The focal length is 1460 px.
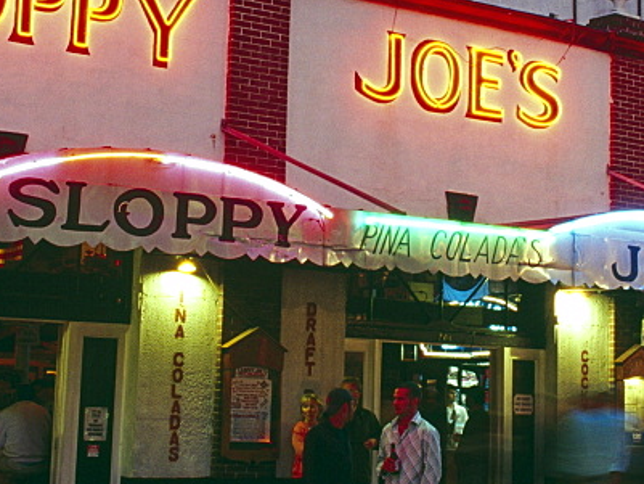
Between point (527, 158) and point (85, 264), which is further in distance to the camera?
point (527, 158)

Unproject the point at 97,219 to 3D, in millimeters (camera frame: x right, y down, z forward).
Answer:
(-1672, -168, 10809)

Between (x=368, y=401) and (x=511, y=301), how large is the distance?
204 centimetres

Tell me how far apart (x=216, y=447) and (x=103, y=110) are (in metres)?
3.22

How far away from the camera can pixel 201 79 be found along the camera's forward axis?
13.5 m

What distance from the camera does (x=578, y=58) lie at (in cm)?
1617

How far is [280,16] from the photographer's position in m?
13.9

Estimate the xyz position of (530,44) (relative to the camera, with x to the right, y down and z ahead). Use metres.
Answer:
(2.26, -2.14, 15.75)

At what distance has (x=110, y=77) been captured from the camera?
42.4ft

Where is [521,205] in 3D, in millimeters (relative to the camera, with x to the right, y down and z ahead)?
(2113, -395, 15522)

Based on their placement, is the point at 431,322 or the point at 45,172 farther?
the point at 431,322

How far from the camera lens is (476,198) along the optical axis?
49.7ft

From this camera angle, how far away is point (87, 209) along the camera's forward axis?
1076 cm

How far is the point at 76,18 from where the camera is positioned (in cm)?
1273

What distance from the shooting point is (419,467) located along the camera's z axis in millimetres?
10648

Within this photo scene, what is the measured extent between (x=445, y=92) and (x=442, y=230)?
2842mm

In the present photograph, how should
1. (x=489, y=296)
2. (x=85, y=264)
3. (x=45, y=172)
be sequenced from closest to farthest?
(x=45, y=172) → (x=85, y=264) → (x=489, y=296)

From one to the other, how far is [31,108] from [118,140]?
874 millimetres

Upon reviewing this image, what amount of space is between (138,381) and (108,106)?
2451 mm

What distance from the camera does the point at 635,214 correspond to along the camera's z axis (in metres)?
13.5

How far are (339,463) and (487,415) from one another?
554 cm

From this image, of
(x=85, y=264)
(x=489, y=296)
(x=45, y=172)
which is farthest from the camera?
(x=489, y=296)

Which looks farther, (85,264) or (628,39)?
(628,39)
